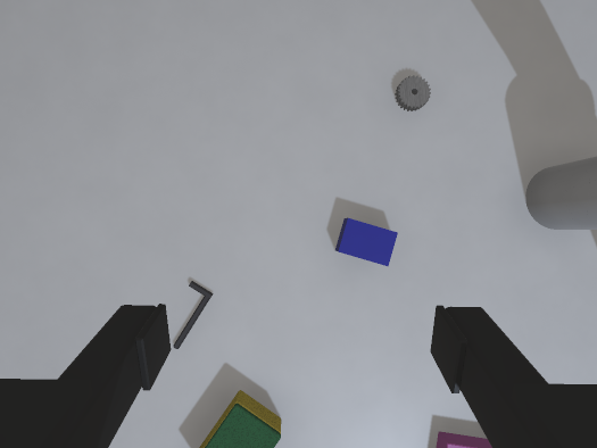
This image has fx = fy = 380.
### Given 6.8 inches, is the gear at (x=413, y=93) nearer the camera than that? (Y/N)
N

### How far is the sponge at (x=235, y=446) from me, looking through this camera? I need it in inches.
Estimated at 14.9 inches.

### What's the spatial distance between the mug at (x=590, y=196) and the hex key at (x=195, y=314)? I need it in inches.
That's roughly 15.8 inches.

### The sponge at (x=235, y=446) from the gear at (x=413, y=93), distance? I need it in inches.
Around 16.6 inches.

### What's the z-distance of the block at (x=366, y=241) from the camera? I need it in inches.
It's about 15.7 inches away.

